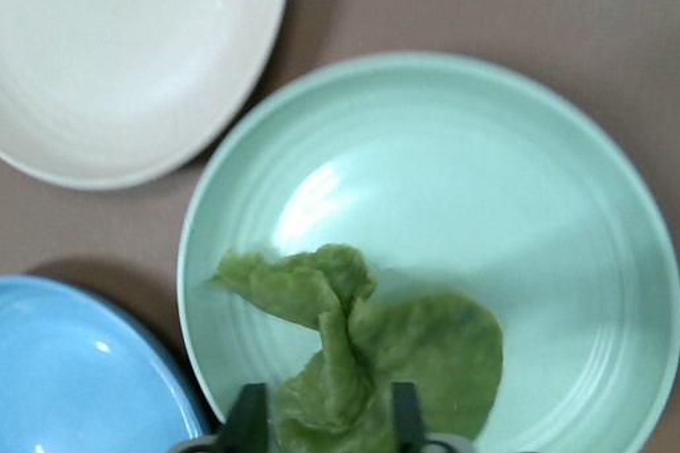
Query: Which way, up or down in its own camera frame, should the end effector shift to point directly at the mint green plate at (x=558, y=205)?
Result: up
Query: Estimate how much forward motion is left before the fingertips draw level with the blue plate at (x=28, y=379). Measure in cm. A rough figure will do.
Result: 12
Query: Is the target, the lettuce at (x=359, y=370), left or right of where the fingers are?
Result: right
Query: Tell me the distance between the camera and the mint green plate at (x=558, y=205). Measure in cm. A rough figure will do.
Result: 20
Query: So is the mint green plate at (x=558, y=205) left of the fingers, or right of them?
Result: right
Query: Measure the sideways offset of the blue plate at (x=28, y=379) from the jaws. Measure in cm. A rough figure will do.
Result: left by 18
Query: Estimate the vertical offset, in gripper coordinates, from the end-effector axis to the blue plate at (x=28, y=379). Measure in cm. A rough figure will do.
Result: down by 4
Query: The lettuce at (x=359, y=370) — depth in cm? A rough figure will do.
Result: 21
